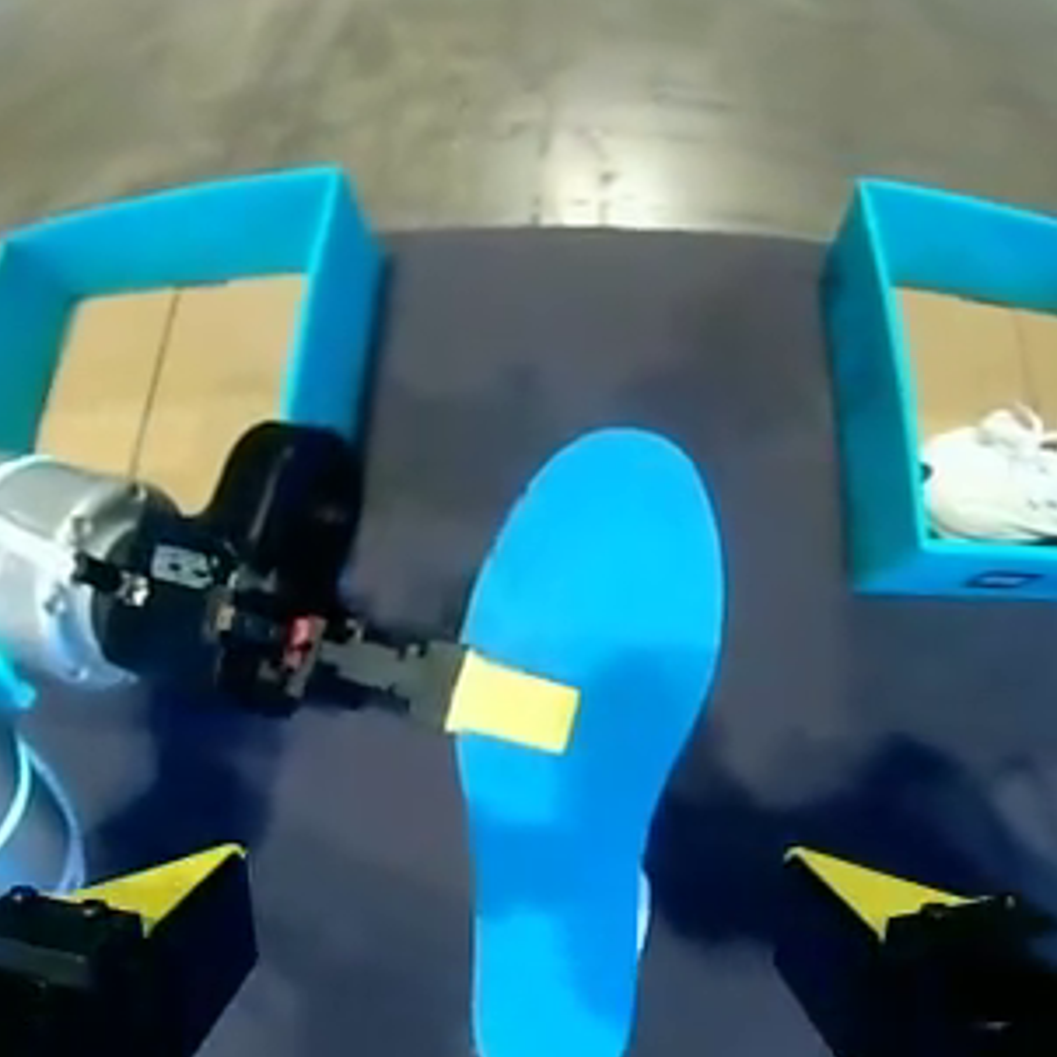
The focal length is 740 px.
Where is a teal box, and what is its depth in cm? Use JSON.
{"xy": [908, 239], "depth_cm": 51.2}
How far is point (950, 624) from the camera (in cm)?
53.0
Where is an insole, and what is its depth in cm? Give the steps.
Location: (596, 593)
Endpoints: (463, 736), (668, 783)
Size in the image = sqrt((668 - 463)**2 + (783 - 736)**2) = 210 px
Actual size ~ 7.1 cm
Depth = focal length * actual size / size in the image = 740 * 7.1 / 210 = 25.0 cm
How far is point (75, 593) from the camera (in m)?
0.248
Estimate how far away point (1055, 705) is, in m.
0.508
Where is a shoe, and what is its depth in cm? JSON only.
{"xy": [1009, 484], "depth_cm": 46.6}
